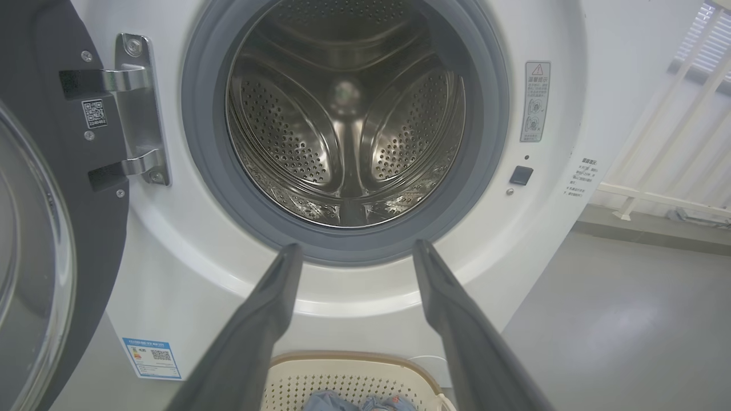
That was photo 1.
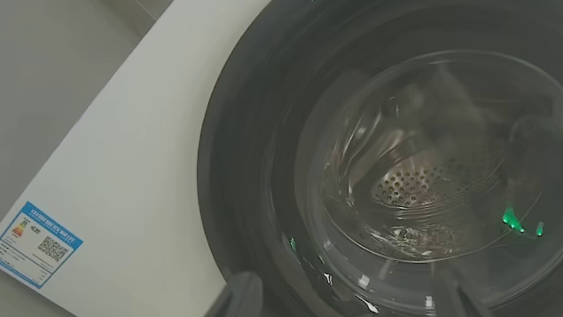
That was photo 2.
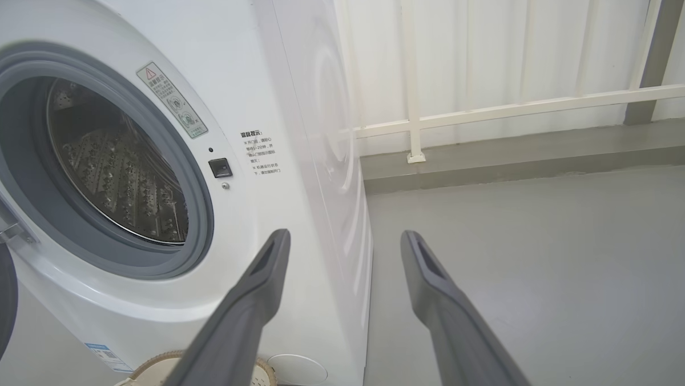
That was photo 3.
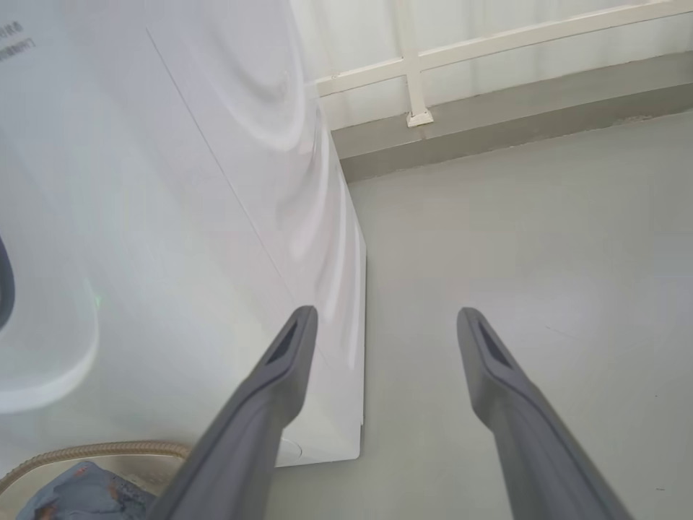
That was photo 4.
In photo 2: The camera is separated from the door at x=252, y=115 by 14.9 inches.
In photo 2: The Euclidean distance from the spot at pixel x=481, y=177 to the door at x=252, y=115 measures 9.8 inches.
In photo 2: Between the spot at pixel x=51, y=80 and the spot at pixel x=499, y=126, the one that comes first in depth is the spot at pixel x=499, y=126.
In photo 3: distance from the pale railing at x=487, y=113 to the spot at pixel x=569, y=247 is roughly 19.5 inches
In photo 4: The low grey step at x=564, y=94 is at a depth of 32.6 inches.
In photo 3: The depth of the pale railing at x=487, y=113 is 38.0 inches.
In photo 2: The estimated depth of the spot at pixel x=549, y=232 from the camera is 16.6 inches.
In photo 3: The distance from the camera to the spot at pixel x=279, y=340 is 17.0 inches.
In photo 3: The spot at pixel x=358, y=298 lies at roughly 20.2 inches from the camera.
